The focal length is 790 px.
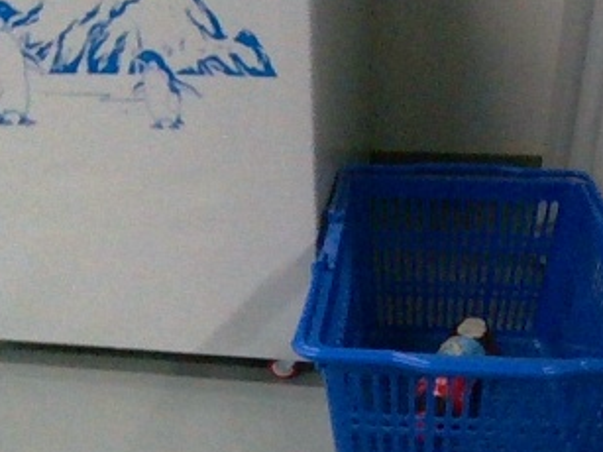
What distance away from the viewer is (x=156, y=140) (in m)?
0.865

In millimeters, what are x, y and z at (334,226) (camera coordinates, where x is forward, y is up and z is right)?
(859, -2, 37)

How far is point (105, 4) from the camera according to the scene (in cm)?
81.4

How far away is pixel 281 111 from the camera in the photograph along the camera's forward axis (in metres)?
0.831

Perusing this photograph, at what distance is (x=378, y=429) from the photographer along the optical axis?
0.719 metres

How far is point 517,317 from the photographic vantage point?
102.1 centimetres

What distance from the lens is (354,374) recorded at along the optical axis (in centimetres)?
68.1

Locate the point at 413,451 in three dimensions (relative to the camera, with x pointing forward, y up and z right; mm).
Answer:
(724, -215, 107)

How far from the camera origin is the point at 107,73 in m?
0.843

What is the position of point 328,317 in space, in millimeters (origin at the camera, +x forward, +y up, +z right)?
(752, -89, 27)

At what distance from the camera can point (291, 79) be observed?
816mm

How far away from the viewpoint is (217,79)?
2.713ft

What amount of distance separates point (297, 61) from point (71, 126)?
258 millimetres

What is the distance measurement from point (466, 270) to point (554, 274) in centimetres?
11.2
